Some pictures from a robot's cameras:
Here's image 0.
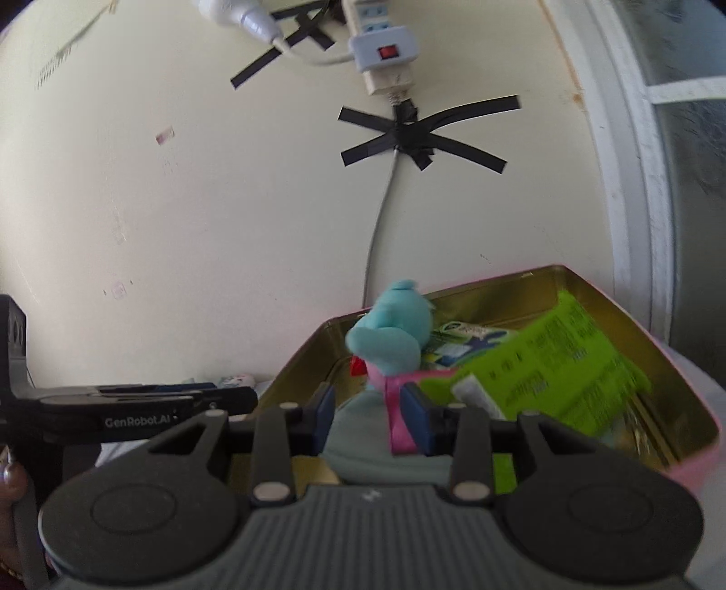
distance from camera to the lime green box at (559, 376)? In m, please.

0.147 m, roughly.

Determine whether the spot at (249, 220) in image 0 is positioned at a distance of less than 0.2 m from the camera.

no

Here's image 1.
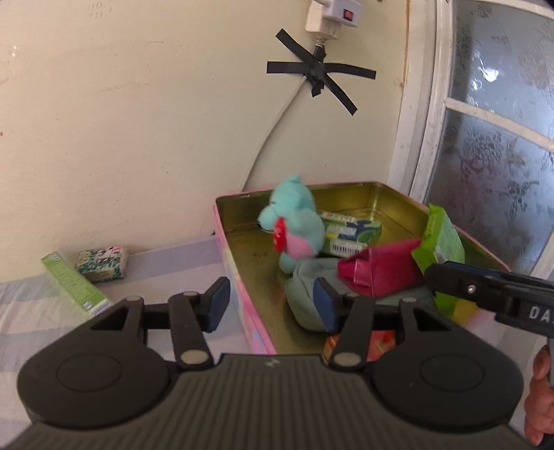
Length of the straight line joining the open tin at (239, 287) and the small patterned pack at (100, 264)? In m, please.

~0.204 m

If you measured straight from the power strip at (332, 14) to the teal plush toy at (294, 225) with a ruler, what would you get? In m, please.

About 0.276 m apart.

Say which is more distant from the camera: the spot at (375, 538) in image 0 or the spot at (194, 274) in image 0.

The spot at (194, 274) in image 0.

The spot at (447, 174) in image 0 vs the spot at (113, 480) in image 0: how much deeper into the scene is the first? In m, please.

Approximately 0.308 m.

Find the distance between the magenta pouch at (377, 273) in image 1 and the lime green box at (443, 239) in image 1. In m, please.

The distance is about 0.081 m.

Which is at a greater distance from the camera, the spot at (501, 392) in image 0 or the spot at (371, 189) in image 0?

Looks like the spot at (371, 189) in image 0.

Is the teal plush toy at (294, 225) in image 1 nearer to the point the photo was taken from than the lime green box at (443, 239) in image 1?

no

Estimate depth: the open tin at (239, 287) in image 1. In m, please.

About 0.197 m.

